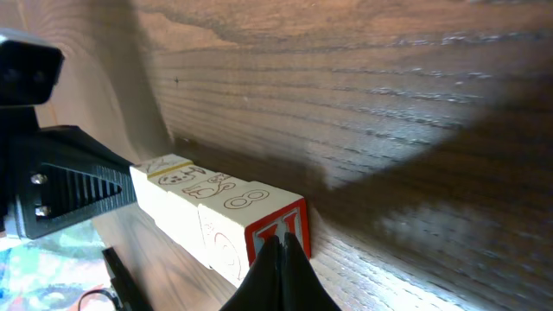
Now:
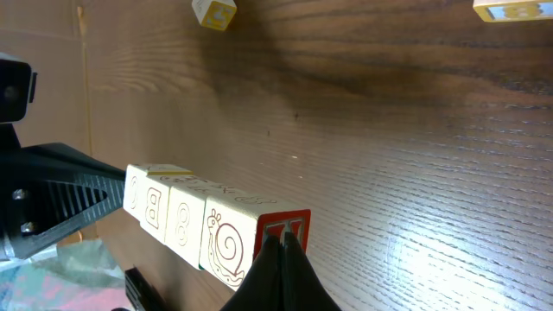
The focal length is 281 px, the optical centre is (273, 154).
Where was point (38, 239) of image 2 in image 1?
moved
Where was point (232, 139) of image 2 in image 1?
[136, 114]
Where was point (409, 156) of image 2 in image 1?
[301, 142]
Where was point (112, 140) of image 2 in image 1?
[66, 115]
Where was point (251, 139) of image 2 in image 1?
[149, 114]
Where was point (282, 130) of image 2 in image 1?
[170, 102]
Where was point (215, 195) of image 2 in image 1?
moved
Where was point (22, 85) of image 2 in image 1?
moved
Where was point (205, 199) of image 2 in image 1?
moved
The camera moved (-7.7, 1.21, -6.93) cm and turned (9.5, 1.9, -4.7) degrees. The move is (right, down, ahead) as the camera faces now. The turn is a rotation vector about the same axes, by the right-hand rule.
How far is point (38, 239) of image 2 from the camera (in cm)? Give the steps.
Match in image 1: it moved, so can't triangulate
Depth by eye ≈ 17.2 cm
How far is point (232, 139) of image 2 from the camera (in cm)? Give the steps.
Match in image 1: (136, 114)
Lens distortion: small
With the camera's turn undone = (136, 114) rotated by (-9.5, -1.9, 4.7) degrees = (128, 149)
Shift in x = 128 - 232 = -104 px
Pixels from centre = 128 - 273 = -145 px
Depth = (focal length × move right - pixels from centre × move ahead) / shift = (281 × (-7.7) - (-145) × (-6.93)) / (-104) = (-2163.7 - 1004.85) / (-104) = -3168.55 / (-104) = 30.5 cm
